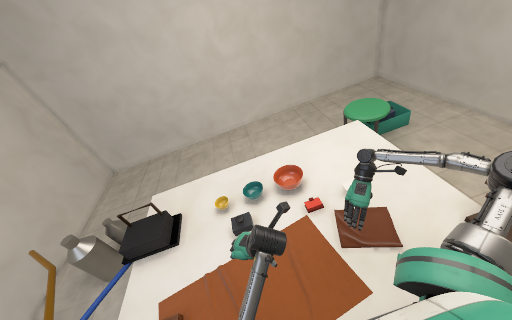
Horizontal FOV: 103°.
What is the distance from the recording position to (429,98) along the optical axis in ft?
8.83

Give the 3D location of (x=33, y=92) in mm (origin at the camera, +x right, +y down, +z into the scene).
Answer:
(-2961, -898, 2707)

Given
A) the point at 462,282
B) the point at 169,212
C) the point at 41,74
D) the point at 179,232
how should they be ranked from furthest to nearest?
the point at 41,74
the point at 169,212
the point at 179,232
the point at 462,282

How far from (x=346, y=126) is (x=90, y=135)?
12.008 ft

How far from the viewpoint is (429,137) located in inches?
86.46

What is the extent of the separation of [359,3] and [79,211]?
15.881ft

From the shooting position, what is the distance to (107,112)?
3.04 metres

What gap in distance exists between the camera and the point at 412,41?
8.911 ft

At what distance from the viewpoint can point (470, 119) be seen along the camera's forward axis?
2221 mm

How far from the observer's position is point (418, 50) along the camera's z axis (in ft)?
8.79

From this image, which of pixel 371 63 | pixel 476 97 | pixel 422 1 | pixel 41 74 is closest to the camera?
pixel 476 97

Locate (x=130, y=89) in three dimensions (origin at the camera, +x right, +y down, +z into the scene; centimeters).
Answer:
(-180.2, -101.2, 292.1)

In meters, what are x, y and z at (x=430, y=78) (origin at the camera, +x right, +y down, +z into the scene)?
(2.280, -1.065, 2.658)

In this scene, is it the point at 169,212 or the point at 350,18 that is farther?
the point at 350,18

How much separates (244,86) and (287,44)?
2.855 feet

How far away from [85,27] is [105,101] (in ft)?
2.98

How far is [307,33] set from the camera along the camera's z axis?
296.7 centimetres

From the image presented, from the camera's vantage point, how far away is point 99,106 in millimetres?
2967

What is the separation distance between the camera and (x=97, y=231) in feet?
8.51

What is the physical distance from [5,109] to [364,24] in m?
4.79

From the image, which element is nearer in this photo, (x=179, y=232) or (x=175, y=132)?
(x=179, y=232)

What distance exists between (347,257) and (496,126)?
97.47 inches
